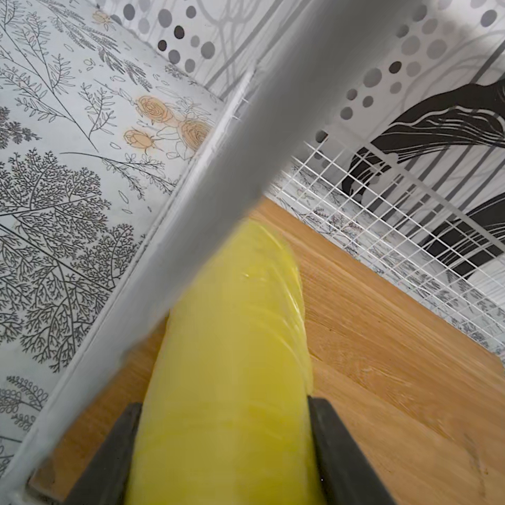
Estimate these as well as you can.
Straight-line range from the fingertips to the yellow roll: three centimetres.
